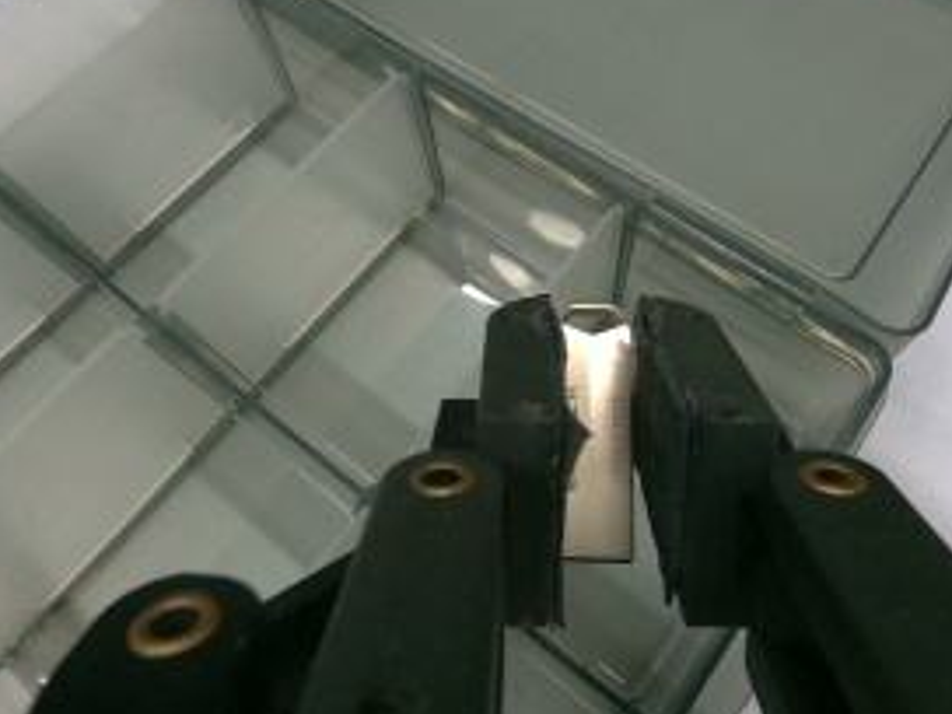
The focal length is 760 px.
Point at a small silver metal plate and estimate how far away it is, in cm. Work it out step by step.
Pixel: (596, 435)
Edge pixels: (600, 334), (600, 558)
Size in the image = 558 - 334 = 224 px
True size ≈ 2.7 cm
Depth = focal length · true size / size in the image = 760 · 2.7 / 224 = 9.2 cm
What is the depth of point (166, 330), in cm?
12.1
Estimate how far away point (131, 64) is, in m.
0.148
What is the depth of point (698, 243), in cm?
12.6
